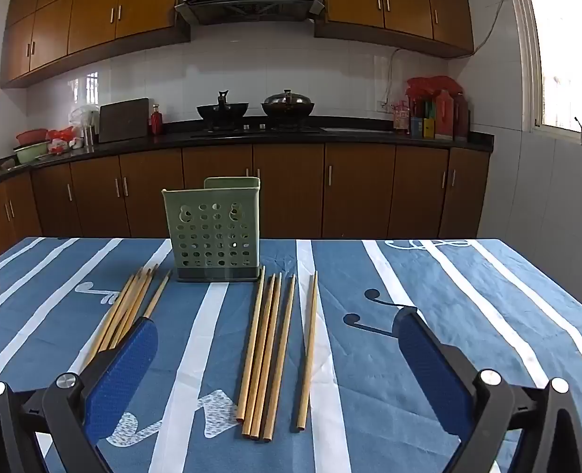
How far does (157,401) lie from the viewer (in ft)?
0.717

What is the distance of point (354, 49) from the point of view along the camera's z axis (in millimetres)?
1768

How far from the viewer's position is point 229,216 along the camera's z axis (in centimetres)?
38.3

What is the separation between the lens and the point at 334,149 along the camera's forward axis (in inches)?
58.64

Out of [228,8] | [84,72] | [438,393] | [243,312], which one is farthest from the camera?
[84,72]

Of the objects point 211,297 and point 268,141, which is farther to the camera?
point 268,141

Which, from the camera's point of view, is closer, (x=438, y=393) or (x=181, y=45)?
(x=438, y=393)

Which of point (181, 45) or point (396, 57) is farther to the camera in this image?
point (396, 57)

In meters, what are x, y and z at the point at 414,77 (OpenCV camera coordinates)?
(0.971, -1.228, 1.865)

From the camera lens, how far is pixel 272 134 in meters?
1.468

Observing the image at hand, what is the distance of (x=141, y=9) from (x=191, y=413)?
2.020 metres

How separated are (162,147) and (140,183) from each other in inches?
9.53

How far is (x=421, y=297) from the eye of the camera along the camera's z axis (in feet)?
1.272

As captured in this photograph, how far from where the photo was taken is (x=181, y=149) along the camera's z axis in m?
1.407

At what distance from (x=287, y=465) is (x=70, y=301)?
380 millimetres

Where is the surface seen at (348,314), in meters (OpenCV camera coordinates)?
(0.073, 0.099, 0.357)

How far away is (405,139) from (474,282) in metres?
1.302

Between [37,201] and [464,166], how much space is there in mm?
2817

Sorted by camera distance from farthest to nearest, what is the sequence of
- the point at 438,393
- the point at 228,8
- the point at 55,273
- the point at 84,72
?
the point at 84,72 > the point at 228,8 > the point at 55,273 > the point at 438,393

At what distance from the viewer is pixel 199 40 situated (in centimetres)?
164.4

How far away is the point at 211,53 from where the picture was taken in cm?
169.5

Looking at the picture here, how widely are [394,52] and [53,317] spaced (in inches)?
94.73

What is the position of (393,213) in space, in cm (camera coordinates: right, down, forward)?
(61.5, -13.8, 166.2)
